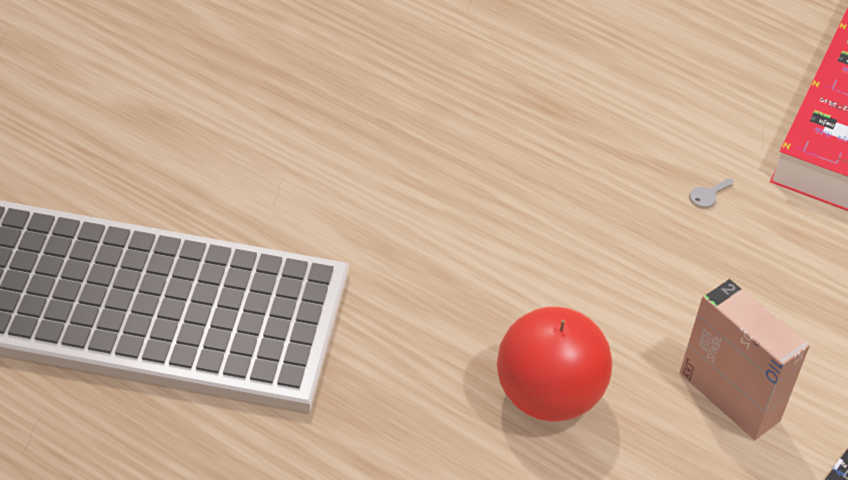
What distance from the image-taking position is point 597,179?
52.20 inches

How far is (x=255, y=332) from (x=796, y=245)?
42.3cm

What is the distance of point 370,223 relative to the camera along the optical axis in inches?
50.32

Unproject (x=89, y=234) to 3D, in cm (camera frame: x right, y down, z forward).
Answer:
(-24.3, -0.4, 122.9)

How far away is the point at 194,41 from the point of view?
140.0 cm

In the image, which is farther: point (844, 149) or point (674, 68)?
point (674, 68)

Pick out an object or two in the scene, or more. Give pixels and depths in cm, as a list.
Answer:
- key (707, 194): 131.8 cm

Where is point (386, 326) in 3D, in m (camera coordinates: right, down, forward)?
(-0.027, 0.062, 1.213)

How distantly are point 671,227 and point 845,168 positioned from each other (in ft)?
0.47

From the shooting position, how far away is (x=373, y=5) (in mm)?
1446

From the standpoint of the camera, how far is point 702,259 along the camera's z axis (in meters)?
1.28

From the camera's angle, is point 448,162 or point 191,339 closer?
point 191,339

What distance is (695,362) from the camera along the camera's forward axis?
118.0 centimetres

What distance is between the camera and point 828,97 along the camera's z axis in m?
1.35

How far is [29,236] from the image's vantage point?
1224 millimetres

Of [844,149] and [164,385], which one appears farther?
[844,149]

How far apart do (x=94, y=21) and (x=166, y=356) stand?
37.2 centimetres

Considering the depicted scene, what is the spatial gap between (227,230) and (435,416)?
8.86 inches
